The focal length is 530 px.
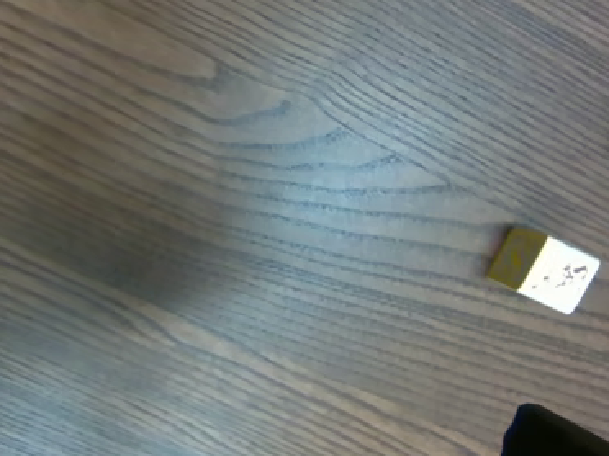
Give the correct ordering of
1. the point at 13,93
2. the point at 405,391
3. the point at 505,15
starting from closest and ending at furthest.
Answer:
the point at 13,93 → the point at 505,15 → the point at 405,391

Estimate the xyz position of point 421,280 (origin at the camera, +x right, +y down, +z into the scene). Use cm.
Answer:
(6.0, 2.8, 29.3)

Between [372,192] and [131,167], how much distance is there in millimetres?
122

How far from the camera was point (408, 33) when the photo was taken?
0.272m

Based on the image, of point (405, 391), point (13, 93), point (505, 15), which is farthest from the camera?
point (405, 391)

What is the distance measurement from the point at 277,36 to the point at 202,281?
0.413 feet

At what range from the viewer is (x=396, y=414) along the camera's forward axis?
30.2cm

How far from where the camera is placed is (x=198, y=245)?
0.869ft

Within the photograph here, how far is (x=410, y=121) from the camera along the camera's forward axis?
0.279 m

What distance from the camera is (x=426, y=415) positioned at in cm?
30.6

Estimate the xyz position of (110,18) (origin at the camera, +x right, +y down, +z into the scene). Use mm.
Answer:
(-91, -98, 241)

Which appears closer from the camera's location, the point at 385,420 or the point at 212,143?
the point at 212,143

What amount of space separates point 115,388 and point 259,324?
0.083 metres

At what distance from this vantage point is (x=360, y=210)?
0.280m

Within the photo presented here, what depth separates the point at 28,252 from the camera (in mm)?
247

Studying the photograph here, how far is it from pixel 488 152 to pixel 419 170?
3.7cm

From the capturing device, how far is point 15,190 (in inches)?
9.51

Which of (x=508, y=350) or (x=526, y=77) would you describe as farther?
(x=508, y=350)

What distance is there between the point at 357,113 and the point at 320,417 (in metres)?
0.163

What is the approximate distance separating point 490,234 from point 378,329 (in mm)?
77

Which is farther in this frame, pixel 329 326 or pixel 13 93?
pixel 329 326

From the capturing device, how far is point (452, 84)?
28.0cm

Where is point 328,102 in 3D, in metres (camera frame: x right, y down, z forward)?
(0.011, -0.062, 0.268)
